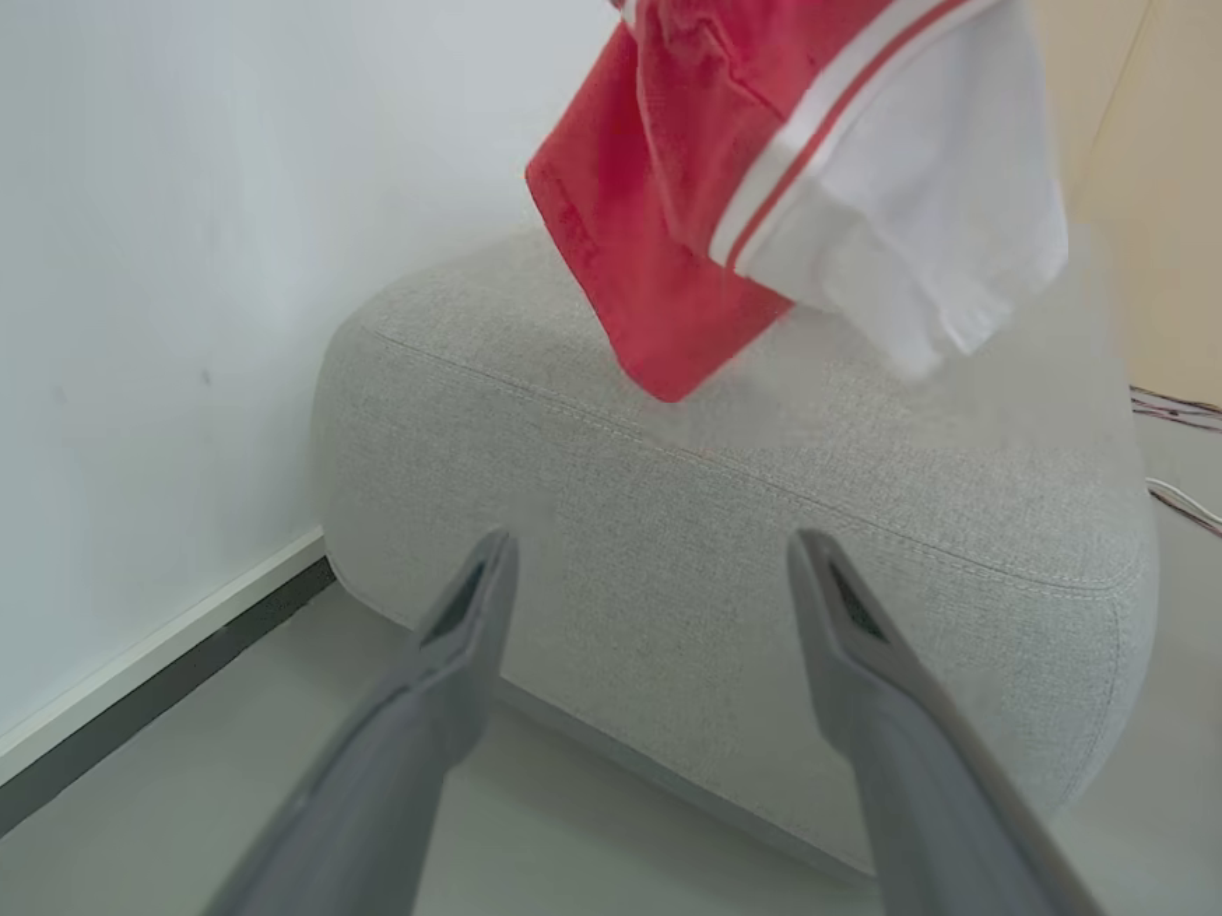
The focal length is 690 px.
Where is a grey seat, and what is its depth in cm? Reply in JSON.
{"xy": [962, 473], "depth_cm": 34.9}
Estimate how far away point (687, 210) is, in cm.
22.6
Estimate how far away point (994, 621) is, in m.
0.320
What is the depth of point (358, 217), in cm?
55.5
